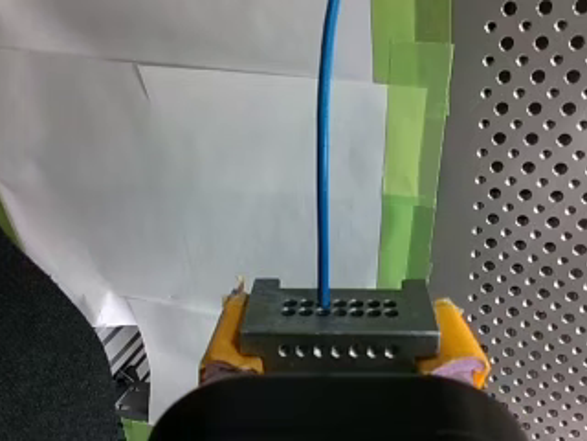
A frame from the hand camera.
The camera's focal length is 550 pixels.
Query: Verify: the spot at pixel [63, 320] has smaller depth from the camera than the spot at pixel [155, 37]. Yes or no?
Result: No
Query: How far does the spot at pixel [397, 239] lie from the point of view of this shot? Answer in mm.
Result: 424 millimetres
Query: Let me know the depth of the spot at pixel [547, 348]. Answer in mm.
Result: 425 millimetres
